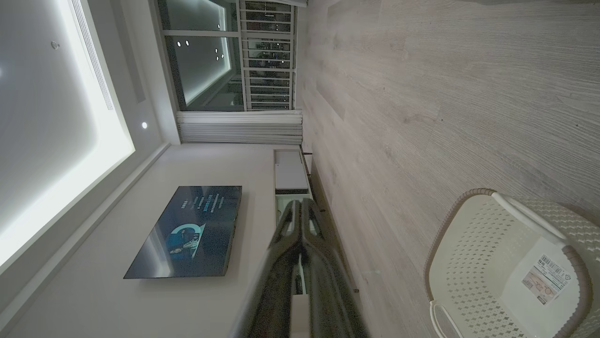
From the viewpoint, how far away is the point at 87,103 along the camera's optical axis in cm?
299.7

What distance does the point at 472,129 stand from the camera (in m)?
0.57

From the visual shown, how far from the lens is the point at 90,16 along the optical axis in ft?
9.30

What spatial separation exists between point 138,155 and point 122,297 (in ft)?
8.77

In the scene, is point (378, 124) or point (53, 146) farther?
point (53, 146)

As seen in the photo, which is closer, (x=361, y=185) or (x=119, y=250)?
(x=361, y=185)

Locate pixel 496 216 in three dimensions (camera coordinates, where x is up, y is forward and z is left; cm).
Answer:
(-8.9, 43.1, -37.2)

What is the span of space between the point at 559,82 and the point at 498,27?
19.2cm

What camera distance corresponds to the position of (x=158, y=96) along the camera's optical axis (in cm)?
399.4

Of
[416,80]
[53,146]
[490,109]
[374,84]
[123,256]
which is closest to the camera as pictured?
[490,109]

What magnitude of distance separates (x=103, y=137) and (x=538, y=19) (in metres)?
4.08

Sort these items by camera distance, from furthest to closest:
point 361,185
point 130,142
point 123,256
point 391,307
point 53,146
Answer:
point 130,142 → point 53,146 → point 123,256 → point 361,185 → point 391,307

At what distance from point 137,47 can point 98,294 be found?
385.8 cm

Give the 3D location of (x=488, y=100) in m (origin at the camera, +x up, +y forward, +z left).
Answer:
(0.158, 0.525, -0.436)

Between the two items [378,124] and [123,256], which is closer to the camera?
[378,124]

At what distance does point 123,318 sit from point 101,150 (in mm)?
2556

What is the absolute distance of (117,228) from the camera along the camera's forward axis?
2.00m

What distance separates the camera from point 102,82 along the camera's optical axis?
3092mm

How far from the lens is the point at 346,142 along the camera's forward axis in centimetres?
163.3

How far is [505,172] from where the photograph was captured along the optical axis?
1.604 ft

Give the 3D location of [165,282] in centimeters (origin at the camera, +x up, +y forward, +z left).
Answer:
(-75.1, 152.2, 87.9)

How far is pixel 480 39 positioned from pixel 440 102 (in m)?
0.18

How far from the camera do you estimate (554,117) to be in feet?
1.27
